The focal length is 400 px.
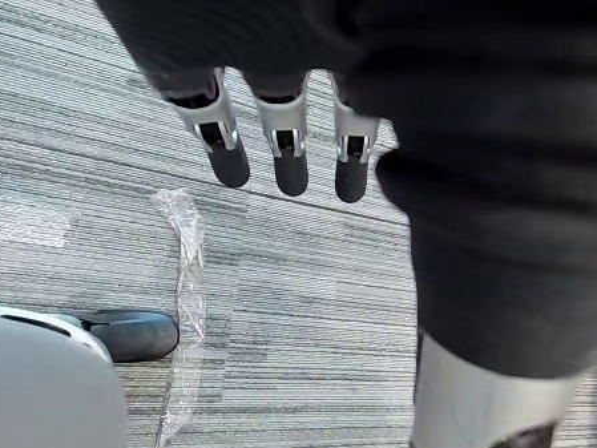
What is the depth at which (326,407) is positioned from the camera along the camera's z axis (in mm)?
601

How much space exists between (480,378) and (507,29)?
0.164 ft

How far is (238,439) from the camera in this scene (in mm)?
562

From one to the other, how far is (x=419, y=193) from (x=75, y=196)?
0.57 m

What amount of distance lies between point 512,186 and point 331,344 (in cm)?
59.5

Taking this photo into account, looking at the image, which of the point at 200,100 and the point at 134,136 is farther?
the point at 134,136

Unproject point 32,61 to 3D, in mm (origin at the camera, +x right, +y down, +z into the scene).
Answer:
(-326, -198, 551)

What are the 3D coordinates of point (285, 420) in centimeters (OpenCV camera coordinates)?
(-2.1, 29.4, 58.2)

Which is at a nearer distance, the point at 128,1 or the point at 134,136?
the point at 128,1

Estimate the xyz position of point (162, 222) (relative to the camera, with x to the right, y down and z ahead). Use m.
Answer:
(-0.182, 0.000, 0.568)

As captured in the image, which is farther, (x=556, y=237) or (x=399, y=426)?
(x=399, y=426)

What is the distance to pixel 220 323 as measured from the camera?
574 mm

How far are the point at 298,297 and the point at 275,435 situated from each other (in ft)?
0.68

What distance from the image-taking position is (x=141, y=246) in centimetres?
55.7

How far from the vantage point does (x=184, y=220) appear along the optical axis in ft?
1.89

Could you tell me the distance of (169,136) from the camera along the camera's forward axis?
0.58 meters

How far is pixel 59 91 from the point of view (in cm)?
55.5

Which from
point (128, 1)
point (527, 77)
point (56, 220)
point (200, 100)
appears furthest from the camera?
point (56, 220)

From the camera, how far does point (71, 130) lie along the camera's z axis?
554 mm

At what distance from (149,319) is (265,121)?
0.44m

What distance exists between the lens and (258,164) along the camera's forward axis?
61.3 cm

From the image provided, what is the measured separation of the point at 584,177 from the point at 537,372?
0.101 feet

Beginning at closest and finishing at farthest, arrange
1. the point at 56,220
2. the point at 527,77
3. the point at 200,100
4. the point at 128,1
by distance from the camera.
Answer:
the point at 527,77 → the point at 128,1 → the point at 200,100 → the point at 56,220
